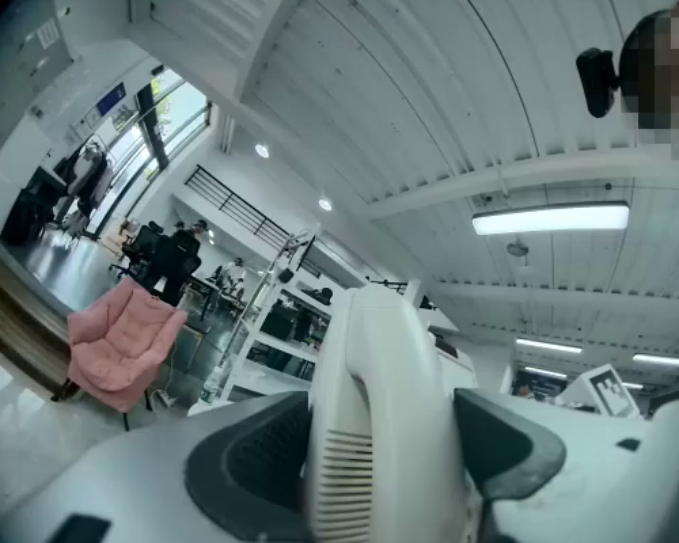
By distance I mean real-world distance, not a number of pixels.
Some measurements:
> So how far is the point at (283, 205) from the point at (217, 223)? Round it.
8 ft
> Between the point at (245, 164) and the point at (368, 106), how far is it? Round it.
23 ft
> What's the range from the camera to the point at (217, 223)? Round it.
22 ft
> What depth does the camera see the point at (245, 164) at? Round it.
23 ft
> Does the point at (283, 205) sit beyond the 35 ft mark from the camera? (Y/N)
N
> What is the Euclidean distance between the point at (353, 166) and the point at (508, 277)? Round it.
8 ft
